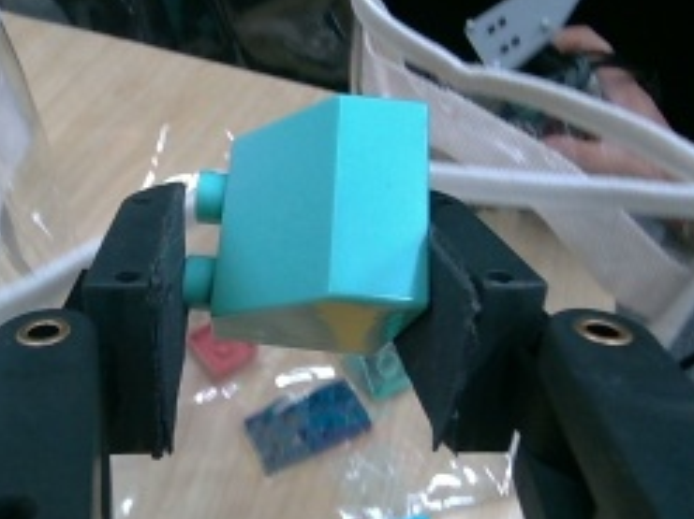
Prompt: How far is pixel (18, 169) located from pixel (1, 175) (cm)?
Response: 1.5cm.

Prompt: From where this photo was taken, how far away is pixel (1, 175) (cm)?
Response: 23.0cm.

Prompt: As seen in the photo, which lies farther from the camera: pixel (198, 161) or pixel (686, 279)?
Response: Pixel (198, 161).

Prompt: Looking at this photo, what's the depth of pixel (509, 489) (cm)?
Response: 33.5cm.

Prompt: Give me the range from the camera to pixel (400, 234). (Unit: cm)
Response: 9.7cm.

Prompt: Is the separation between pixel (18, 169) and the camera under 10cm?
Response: No.

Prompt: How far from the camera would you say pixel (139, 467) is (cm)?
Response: 30.8cm.

